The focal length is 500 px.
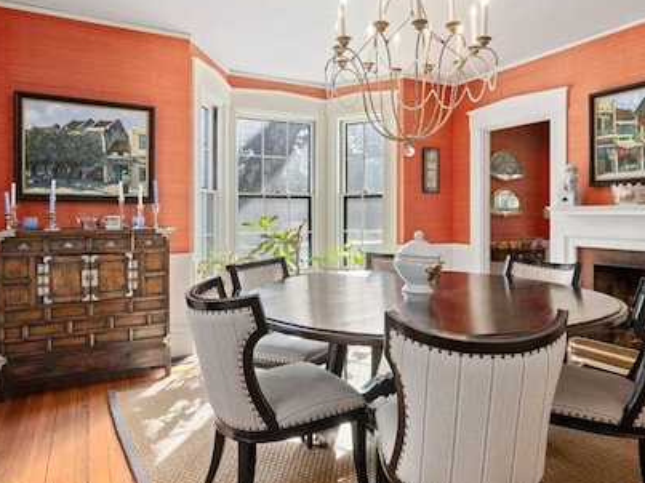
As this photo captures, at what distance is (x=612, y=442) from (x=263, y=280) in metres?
2.17

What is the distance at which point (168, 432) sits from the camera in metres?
2.87

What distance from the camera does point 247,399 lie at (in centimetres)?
187

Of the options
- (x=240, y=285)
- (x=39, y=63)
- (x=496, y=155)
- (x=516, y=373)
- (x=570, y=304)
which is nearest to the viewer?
(x=516, y=373)

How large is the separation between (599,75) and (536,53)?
0.67 metres

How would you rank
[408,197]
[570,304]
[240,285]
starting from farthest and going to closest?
[408,197], [240,285], [570,304]

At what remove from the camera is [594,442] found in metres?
2.58

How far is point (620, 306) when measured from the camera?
6.62 ft

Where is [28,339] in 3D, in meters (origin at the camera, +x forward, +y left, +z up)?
(3.41, 1.87, -0.62)

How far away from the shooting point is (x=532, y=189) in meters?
6.20

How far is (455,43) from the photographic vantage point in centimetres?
399

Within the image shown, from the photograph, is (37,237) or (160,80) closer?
(37,237)

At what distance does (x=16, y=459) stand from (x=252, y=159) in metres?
3.31

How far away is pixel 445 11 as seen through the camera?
3357 mm

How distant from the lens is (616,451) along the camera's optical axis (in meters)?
2.48

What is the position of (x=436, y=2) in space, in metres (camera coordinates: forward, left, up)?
(3.21, -0.76, 1.59)

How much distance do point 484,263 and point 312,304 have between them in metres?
3.29

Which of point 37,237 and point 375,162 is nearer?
point 37,237

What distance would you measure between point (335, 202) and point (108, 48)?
2549mm

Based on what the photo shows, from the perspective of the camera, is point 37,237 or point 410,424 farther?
point 37,237

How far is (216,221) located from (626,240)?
3.56 m

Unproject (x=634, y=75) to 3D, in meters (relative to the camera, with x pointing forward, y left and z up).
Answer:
(3.51, -2.34, 1.24)

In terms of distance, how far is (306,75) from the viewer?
511 cm
